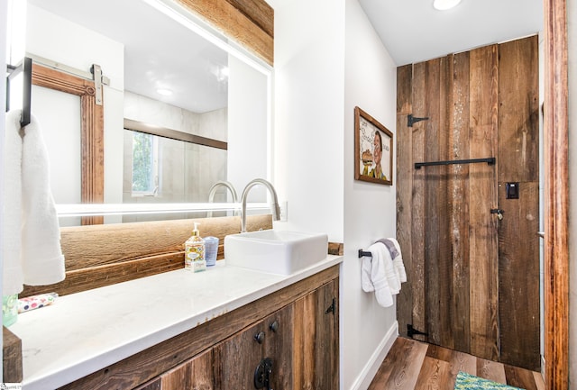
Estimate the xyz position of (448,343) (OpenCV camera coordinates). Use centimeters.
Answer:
(126, 117, 225)

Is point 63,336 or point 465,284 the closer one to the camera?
point 63,336

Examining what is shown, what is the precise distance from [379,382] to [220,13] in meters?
2.40

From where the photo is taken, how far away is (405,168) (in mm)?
2443

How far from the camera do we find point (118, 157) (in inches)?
43.8

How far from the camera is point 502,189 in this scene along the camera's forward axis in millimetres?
2078

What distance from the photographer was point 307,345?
1.22 m

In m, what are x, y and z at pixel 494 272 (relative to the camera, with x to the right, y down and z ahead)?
(1.51, 0.57, 2.10)

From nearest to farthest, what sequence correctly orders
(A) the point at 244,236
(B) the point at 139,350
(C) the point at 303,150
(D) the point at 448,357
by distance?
(B) the point at 139,350 → (A) the point at 244,236 → (C) the point at 303,150 → (D) the point at 448,357

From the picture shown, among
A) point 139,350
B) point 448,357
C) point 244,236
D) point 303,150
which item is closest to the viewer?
point 139,350

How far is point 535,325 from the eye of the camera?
1.96 m

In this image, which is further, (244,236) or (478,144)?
(478,144)

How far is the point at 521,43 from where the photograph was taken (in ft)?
6.72

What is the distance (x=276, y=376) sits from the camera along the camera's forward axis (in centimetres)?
103

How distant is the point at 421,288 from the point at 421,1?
2.06 m

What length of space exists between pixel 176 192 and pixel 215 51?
30.3 inches

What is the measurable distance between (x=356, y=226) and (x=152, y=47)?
1.38 metres

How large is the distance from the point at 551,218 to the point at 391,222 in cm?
182

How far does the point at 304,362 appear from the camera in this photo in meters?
1.19

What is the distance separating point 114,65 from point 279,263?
3.28 ft

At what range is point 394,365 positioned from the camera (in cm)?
206

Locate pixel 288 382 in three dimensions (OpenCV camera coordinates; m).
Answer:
(0.00, 0.71, 1.09)

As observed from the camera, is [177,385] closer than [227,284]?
Yes
